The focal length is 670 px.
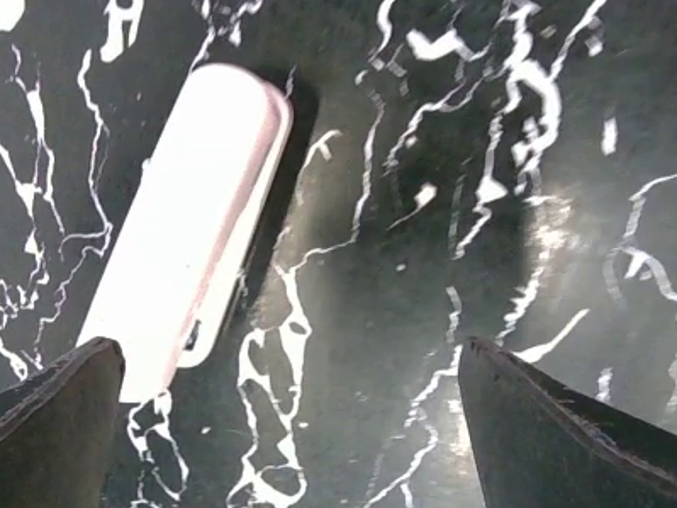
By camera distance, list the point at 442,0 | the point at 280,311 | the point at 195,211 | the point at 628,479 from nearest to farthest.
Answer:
the point at 628,479, the point at 195,211, the point at 442,0, the point at 280,311

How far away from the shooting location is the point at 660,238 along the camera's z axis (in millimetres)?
217

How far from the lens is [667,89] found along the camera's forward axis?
209 mm

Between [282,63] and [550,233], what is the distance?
10.5 centimetres

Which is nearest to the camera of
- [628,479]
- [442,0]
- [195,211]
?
[628,479]

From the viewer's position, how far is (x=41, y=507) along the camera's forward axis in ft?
0.324

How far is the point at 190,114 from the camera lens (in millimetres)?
191

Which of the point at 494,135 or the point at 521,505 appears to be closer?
the point at 521,505

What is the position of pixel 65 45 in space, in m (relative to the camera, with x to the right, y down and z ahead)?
(-0.099, -0.075, 0.236)

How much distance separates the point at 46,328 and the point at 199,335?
7.6cm

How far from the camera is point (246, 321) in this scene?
244 millimetres

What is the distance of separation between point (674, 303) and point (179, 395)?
178 mm

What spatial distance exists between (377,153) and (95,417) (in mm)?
133

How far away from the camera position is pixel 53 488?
10.3 cm

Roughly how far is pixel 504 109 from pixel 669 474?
15.9 cm

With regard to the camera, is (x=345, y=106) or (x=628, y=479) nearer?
(x=628, y=479)

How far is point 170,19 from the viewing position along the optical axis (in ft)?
0.749

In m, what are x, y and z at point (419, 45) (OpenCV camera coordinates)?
(0.026, -0.067, 0.217)

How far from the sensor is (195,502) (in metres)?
0.262

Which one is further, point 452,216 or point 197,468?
point 197,468

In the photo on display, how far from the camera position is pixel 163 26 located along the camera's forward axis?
9.02 inches

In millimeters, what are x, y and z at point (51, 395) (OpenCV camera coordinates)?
(-47, 23, 105)

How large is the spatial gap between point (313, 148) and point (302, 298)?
0.053 meters
